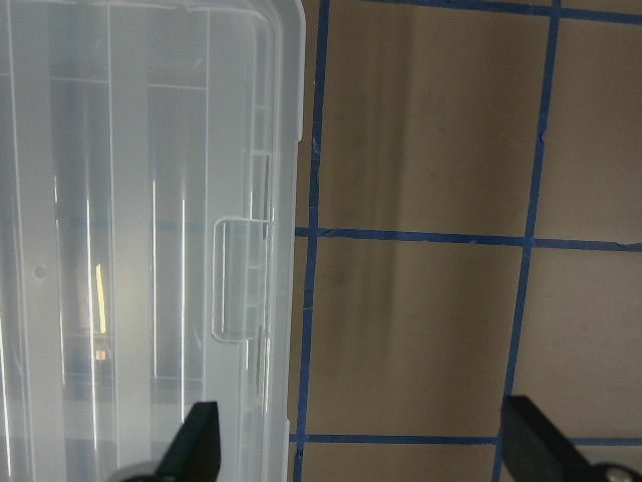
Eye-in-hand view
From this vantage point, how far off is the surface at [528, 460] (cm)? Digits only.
12.6

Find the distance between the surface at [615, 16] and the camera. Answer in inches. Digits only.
18.9

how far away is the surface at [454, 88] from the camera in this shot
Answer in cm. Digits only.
48.2

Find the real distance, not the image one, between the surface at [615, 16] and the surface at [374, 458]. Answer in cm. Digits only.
54.9

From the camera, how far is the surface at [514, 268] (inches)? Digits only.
20.4

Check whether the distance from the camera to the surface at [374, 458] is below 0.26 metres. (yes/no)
No.

